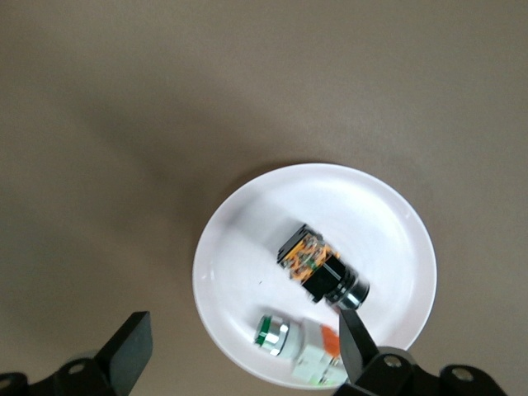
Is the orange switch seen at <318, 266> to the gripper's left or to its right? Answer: right
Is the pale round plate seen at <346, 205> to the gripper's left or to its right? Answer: right
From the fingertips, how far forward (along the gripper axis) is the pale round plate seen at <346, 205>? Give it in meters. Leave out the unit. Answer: 0.080
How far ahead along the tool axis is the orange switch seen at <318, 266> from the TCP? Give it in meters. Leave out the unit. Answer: 0.059
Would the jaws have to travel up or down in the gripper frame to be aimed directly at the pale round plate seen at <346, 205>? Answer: up
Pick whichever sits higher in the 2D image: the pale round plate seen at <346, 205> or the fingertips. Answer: the pale round plate seen at <346, 205>
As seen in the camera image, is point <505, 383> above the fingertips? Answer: no
